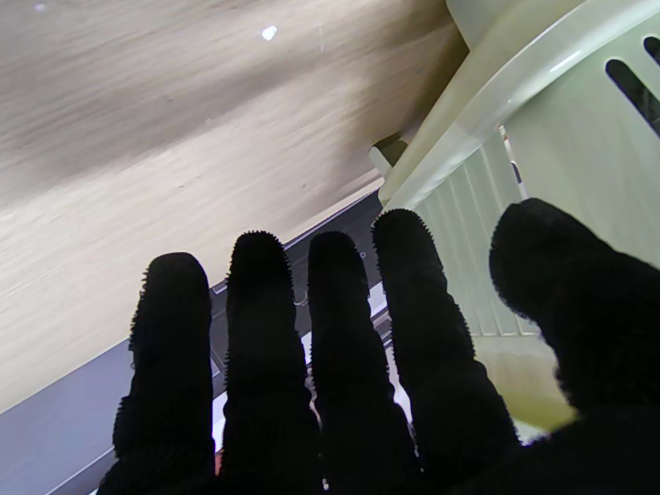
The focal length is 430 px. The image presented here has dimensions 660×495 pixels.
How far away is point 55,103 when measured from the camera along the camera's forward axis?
0.13 m

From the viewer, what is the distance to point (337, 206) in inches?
20.49

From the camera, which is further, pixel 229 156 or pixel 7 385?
pixel 7 385

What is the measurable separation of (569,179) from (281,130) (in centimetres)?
14.1

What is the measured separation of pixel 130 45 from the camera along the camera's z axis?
12.3 cm

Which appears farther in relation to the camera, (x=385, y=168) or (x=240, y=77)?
(x=385, y=168)

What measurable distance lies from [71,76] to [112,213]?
0.09m

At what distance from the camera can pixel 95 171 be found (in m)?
0.17

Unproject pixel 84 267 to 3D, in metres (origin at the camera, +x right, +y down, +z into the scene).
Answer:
(-0.135, 0.011, 0.242)

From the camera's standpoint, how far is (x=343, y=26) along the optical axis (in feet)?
0.59

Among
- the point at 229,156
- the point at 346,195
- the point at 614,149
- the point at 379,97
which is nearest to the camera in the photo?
the point at 614,149

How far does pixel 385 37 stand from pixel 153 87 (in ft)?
0.39

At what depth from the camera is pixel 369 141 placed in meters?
0.35

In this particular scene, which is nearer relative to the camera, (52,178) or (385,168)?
(52,178)

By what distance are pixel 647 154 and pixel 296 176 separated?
0.22 m

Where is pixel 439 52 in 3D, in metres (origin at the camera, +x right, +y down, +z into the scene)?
(0.069, -0.122, 0.270)

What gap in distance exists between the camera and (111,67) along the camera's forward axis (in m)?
0.13

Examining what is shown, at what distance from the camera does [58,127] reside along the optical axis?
13.5 cm

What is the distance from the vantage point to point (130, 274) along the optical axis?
0.978 feet

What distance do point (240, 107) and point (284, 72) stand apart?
24 millimetres

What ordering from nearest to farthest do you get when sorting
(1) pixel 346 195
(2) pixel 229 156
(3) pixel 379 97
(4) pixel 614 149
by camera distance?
1. (4) pixel 614 149
2. (2) pixel 229 156
3. (3) pixel 379 97
4. (1) pixel 346 195

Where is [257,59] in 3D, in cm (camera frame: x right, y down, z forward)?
(-2.7, -7.1, 16.4)

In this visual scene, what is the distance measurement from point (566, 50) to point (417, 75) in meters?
0.14
